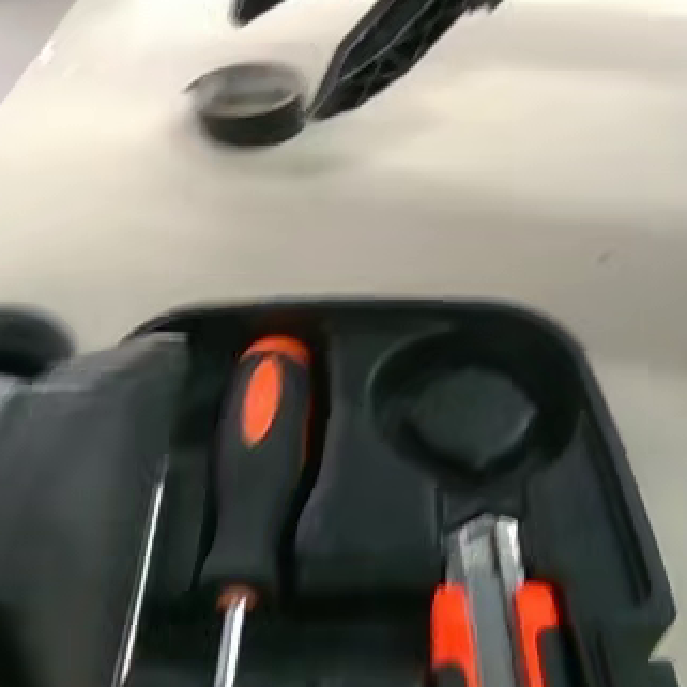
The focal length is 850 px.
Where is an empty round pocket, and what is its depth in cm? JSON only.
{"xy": [465, 407], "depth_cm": 23.8}
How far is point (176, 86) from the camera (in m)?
0.43
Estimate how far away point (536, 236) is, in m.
0.32
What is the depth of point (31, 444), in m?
0.08
